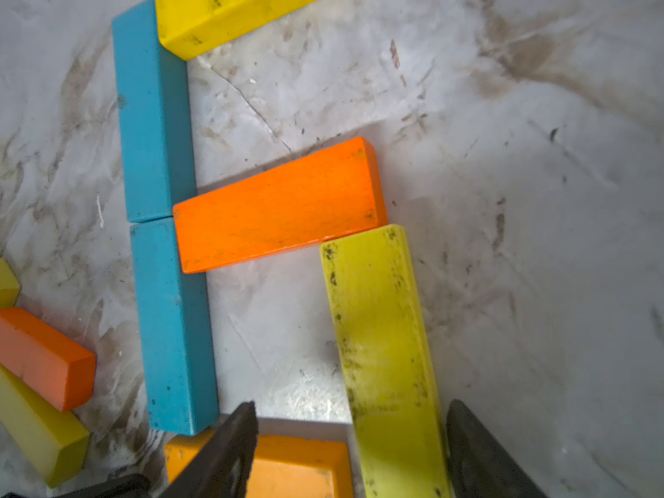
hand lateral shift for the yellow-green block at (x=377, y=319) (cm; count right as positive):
0.8
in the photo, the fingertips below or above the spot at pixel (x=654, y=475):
above
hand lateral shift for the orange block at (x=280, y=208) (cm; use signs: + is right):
-2.7
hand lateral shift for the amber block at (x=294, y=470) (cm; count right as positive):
-2.2
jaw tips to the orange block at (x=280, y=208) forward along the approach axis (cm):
3.8
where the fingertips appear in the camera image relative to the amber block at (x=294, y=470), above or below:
above
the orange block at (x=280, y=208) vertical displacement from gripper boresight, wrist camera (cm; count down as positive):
-5.5
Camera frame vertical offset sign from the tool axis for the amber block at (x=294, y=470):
down
